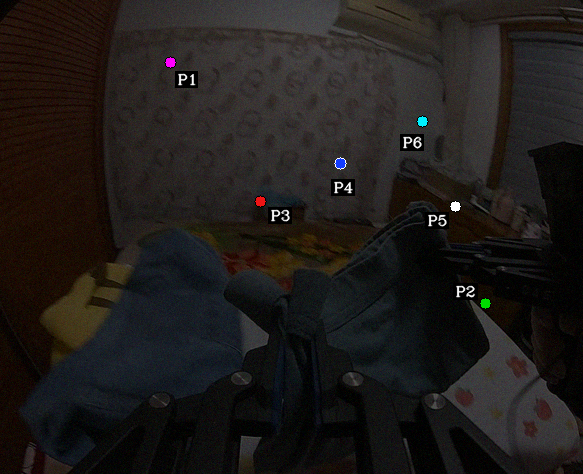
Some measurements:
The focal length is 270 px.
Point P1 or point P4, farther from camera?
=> point P4
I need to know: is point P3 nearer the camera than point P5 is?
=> nope
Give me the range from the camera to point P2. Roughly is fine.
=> 1.2 m
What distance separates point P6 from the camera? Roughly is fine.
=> 2.0 m
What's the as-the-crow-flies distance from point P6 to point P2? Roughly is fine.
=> 1.6 m
